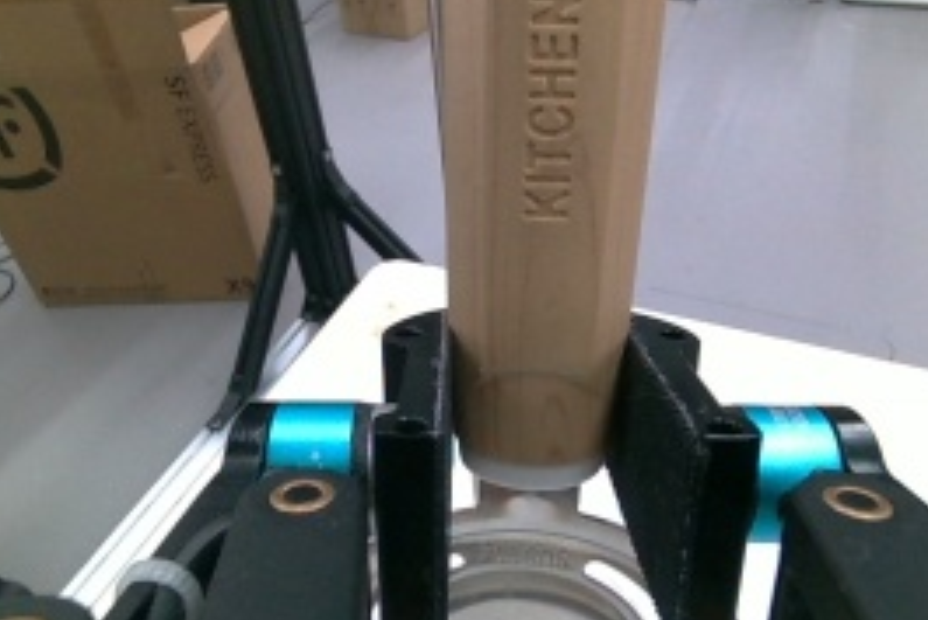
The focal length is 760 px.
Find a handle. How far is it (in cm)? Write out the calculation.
Pixel: (551, 145)
Edges: (446, 203), (642, 203)
Apparent span = 642 - 446 = 196 px
Actual span ≈ 2.4 cm
Depth = focal length * actual span / apparent span = 760 * 2.4 / 196 = 9.3 cm
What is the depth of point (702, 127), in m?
2.106
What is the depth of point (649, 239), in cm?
172.9
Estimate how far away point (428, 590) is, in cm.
8.1
